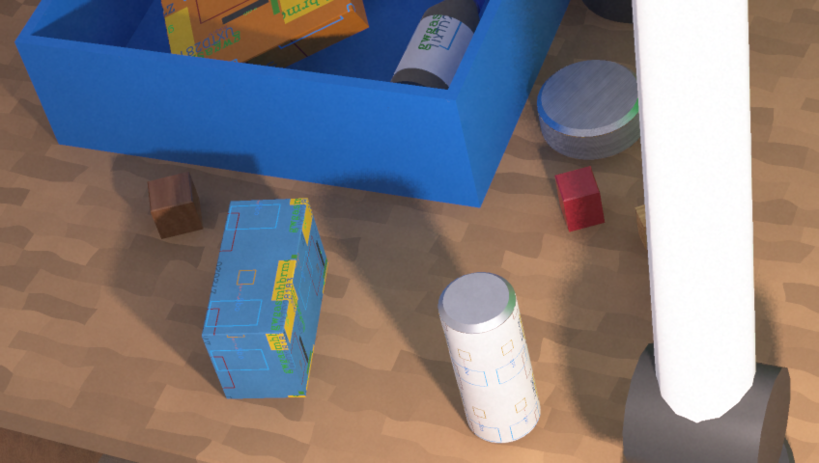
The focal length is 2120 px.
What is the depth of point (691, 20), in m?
1.14
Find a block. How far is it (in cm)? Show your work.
Pixel: (579, 199)
Endpoints: (572, 171), (587, 227)
Size in pixels = √((587 - 572)² + (227 - 171)²) = 58 px
Physical size ≈ 4.5 cm
Distance = focal length · physical size / size in pixels = 2120 · 4.5 / 58 = 164.5 cm
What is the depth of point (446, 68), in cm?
170.2
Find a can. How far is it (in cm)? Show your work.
Pixel: (490, 357)
Endpoints: (453, 367), (526, 348)
Size in pixels = √((526 - 453)² + (367 - 348)²) = 75 px
Physical size ≈ 5.1 cm
Distance = focal length · physical size / size in pixels = 2120 · 5.1 / 75 = 144.2 cm
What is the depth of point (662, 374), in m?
1.34
